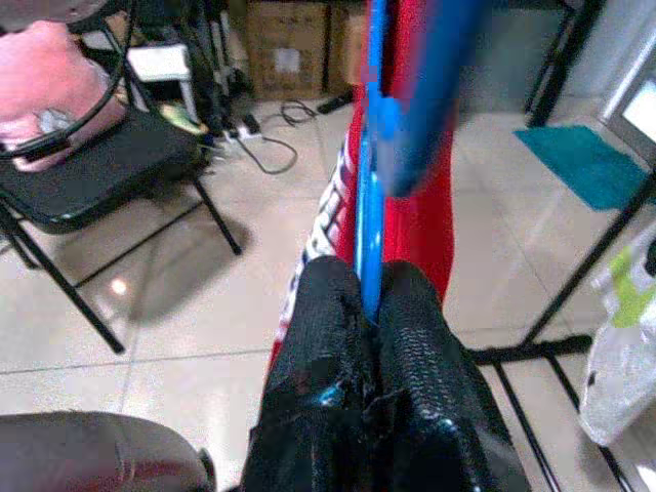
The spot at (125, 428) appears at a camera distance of 330 mm.
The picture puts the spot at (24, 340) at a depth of 942 mm.
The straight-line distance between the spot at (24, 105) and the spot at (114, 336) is 494 mm.
